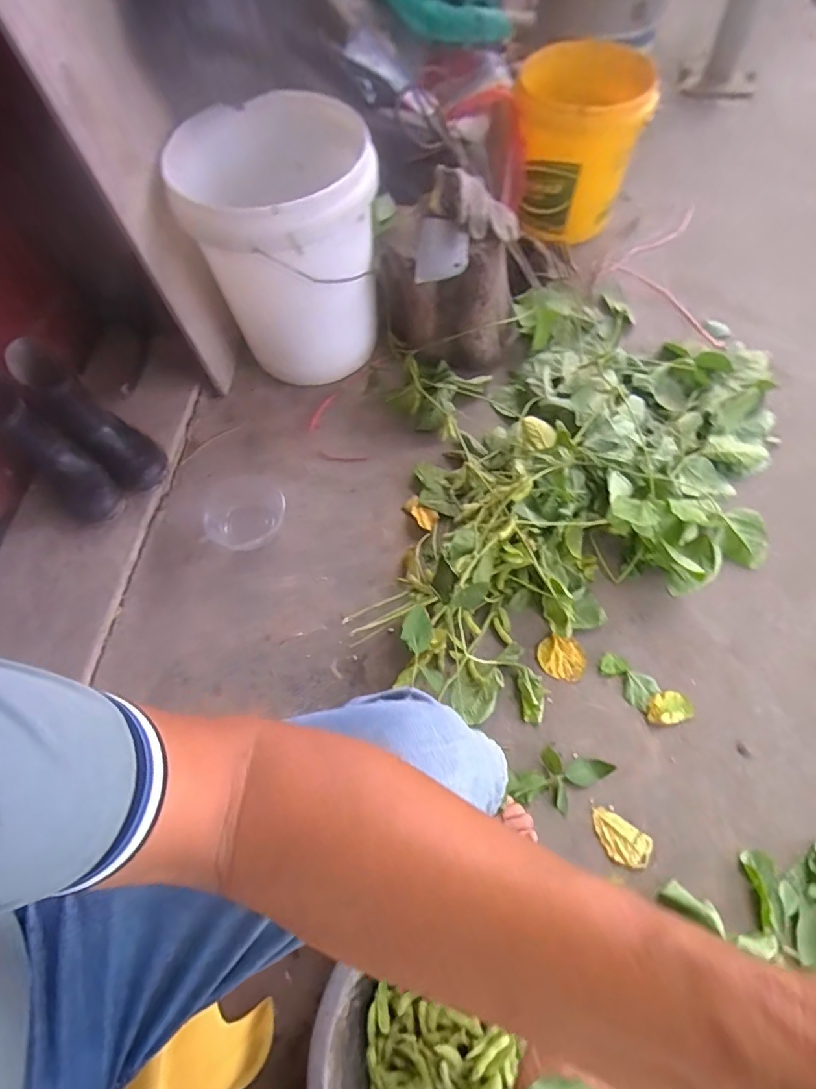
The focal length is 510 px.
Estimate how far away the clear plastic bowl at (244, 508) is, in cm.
91.1
